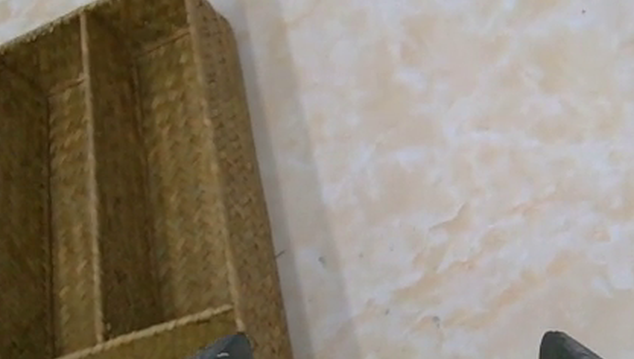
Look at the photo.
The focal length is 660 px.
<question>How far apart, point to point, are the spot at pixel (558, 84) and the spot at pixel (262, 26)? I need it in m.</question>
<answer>It comes to 0.226 metres.</answer>
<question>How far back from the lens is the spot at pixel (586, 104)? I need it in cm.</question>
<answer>I'd estimate 38.5 centimetres.</answer>
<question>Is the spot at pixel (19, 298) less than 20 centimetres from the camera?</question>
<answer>No.</answer>
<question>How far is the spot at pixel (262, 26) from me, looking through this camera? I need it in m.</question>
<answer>0.512 metres from the camera.</answer>
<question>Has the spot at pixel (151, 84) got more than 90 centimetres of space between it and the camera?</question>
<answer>No.</answer>
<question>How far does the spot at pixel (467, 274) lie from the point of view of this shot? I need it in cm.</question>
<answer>Estimated at 36.9 centimetres.</answer>
